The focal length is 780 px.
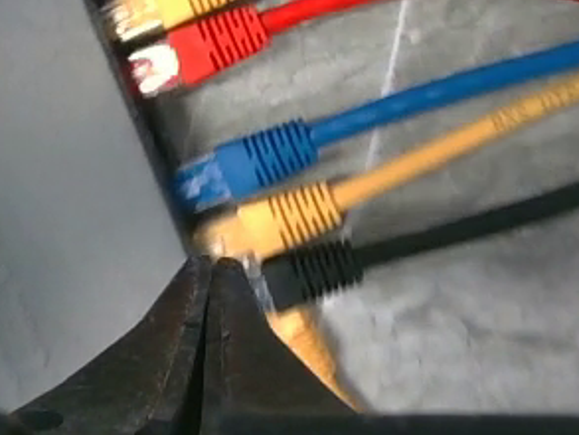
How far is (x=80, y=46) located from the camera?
0.171 m

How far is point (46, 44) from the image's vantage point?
0.171 metres

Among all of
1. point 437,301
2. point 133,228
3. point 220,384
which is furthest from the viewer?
point 437,301

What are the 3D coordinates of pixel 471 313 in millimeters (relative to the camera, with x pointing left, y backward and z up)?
(-46, -201, -24)

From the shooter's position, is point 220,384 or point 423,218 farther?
point 423,218

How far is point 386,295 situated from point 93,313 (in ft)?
0.241

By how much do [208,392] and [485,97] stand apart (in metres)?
0.127

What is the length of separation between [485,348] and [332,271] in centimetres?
4.8

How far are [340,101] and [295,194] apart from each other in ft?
0.092

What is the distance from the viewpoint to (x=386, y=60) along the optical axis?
19.0 cm

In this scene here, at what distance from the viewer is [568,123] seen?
0.618 ft

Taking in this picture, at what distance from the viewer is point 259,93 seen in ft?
0.638

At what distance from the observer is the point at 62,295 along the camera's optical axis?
0.184 meters

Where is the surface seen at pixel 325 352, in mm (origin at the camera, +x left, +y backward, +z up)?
(-9, -203, -35)

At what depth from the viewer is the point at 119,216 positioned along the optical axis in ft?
0.584

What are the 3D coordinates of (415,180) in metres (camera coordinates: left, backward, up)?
(-0.031, -0.195, 0.009)

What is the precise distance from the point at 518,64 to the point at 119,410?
0.406 ft

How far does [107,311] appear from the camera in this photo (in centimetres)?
18.3

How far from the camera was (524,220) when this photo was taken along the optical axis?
0.176 metres

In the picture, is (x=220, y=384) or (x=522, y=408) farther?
(x=522, y=408)

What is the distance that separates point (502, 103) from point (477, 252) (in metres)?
0.037

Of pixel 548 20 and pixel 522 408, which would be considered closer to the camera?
pixel 548 20

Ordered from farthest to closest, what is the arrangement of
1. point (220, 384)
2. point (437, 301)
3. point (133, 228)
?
point (437, 301) > point (133, 228) > point (220, 384)
